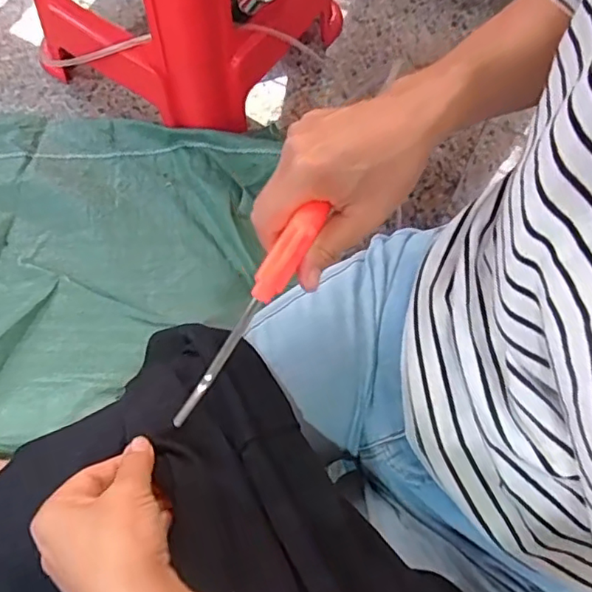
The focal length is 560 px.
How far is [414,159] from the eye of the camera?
34.3cm

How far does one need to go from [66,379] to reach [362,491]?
0.522 meters

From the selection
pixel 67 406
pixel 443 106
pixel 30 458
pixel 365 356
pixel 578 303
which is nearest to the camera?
pixel 578 303

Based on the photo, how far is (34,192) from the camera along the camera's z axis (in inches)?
35.57

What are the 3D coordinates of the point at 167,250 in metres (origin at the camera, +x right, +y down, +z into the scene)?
(-0.206, -0.072, 0.887)

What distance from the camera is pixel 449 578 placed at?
1.398 ft

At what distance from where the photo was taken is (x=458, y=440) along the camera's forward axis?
0.382 metres

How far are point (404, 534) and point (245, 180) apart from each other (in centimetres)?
60.6

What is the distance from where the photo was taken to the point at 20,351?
820 millimetres

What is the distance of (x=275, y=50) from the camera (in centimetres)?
89.3

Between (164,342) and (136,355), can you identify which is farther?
(136,355)

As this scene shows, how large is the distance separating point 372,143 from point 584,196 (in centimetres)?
11.7

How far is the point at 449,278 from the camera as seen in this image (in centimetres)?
41.8

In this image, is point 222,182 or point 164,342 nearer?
point 164,342

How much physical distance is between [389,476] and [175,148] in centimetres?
67.7

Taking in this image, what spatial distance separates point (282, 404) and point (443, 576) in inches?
6.88

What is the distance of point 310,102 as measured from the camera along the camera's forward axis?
1022 mm

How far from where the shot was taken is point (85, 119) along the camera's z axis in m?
0.960

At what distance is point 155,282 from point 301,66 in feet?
1.569

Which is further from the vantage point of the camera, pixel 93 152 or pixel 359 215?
pixel 93 152

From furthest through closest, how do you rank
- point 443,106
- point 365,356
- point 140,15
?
point 140,15
point 365,356
point 443,106

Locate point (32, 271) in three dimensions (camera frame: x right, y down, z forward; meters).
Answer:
(-0.420, -0.039, 0.864)

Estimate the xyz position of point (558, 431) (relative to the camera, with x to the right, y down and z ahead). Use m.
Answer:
(0.147, 0.077, 0.328)
